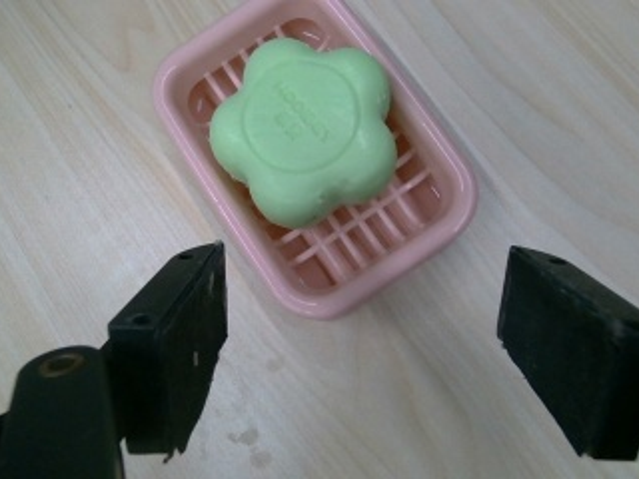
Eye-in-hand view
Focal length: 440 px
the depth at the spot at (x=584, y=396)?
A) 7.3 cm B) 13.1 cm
A
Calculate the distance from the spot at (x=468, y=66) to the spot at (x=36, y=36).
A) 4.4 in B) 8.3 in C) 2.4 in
B
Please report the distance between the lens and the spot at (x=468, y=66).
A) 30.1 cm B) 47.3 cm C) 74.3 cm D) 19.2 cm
D
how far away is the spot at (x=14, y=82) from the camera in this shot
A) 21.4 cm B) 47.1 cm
A
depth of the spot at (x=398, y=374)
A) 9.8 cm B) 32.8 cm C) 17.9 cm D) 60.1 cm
C
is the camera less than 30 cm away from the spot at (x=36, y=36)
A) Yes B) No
A
